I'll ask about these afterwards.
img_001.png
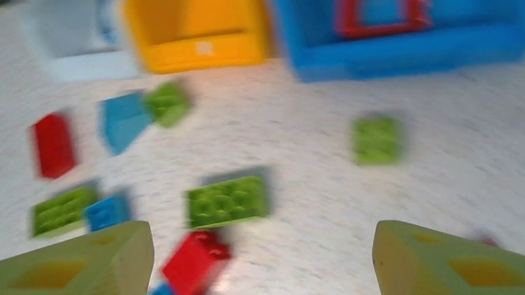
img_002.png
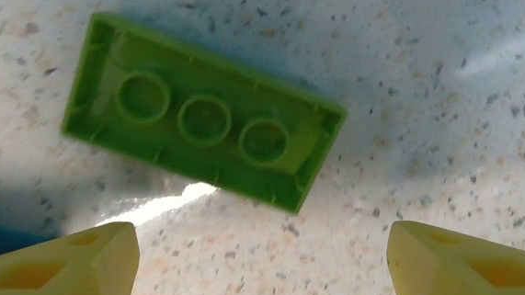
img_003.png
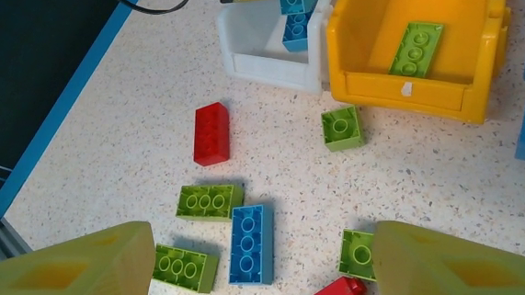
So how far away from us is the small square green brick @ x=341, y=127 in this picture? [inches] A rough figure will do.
It's roughly 13 inches from the lens.
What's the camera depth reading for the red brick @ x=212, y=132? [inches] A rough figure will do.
It's about 15 inches away.
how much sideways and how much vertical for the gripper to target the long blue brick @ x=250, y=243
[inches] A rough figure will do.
Move 0 inches to the left and 7 inches down.
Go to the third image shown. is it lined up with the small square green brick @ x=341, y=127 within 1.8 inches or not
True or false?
false
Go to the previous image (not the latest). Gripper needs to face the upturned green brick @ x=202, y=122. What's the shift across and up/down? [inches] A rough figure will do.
Translate 1 inch to the left and 1 inch up.
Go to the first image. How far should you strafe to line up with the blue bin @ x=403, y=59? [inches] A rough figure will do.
Just about 4 inches to the right.
